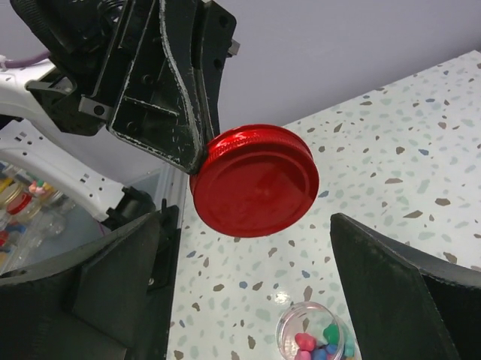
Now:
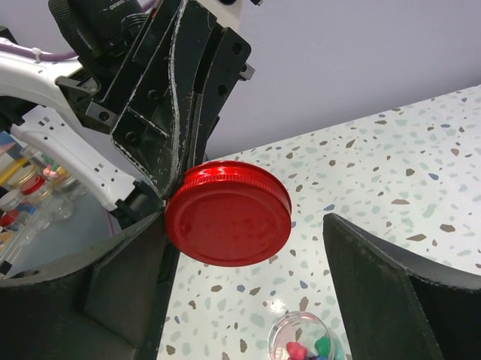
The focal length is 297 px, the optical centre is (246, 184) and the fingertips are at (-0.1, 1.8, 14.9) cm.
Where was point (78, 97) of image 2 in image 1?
[52, 99]
